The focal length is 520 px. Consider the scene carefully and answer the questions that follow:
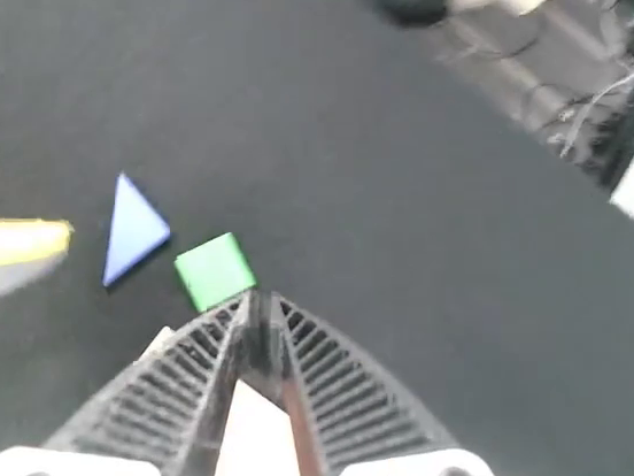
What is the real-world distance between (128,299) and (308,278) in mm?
109

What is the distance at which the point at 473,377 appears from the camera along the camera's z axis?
0.337 metres

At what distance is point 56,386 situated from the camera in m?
0.281

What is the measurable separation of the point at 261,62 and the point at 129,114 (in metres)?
0.097

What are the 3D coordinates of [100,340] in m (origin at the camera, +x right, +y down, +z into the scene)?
(-0.122, 0.058, 0.292)

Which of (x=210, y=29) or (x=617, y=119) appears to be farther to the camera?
(x=617, y=119)

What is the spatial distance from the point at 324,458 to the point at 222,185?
26.4 cm

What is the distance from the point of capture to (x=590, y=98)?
137.5 cm

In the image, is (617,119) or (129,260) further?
(617,119)

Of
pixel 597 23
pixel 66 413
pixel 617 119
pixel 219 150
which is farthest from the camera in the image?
pixel 597 23

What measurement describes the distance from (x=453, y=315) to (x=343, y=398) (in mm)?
264

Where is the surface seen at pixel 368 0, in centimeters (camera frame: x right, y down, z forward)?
(3.8, -17.8, 39.1)

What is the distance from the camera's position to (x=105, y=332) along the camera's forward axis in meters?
0.293

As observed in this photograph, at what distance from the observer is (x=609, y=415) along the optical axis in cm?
35.1

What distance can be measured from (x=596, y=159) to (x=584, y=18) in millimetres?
542

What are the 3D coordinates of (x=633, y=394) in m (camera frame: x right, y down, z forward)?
(0.209, 0.104, 0.358)

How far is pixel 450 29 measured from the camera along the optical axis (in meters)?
1.363

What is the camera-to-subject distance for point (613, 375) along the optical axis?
0.359m

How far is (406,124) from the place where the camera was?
1.218 ft

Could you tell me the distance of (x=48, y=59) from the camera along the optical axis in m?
0.326

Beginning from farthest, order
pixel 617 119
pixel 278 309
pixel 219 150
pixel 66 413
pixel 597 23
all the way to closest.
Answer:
pixel 597 23 → pixel 617 119 → pixel 219 150 → pixel 66 413 → pixel 278 309

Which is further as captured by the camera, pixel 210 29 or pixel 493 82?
pixel 493 82

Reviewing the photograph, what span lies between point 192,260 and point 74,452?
0.234 meters
